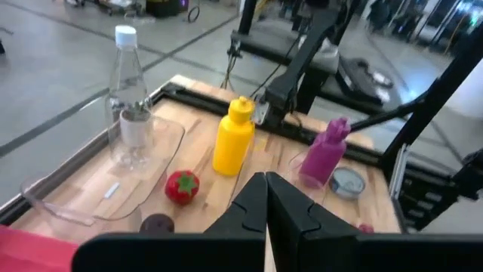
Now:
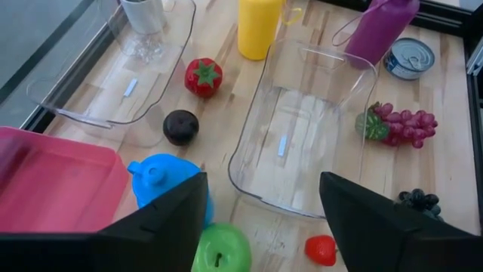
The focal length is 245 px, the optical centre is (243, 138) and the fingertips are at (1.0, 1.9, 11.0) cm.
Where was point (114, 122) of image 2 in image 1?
[100, 218]
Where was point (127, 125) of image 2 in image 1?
[109, 224]
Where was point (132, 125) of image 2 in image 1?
[112, 224]
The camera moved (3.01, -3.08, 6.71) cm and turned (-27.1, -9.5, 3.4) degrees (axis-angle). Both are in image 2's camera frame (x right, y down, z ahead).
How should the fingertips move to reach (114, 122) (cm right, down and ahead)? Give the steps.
Same point in image 1: (100, 218)
Lens distortion: small
With the camera's turn undone = (100, 218) rotated by (27.1, 9.5, -3.4) degrees = (156, 104)
Disparity in x = 156 - 114 = 42 px
Pixels from centre = 156 - 243 = -87 px
Depth = (focal length * move right - pixels from centre * move ahead) / disparity = (245 * 3.01 - (-87) * 6.71) / 42 = (737.45 - (-583.77)) / 42 = 1321.22 / 42 = 31.5 cm
Right of the camera ≈ -16.8 cm
Down from the camera ≈ -2.0 cm
From the fingertips = (right, down, depth) - fingertips = (-16.8, -2.0, 31.5) - (1.0, 1.9, 11.0) = (-17.8, -3.9, 20.5) cm
Would closing now pinch that exact spot? no
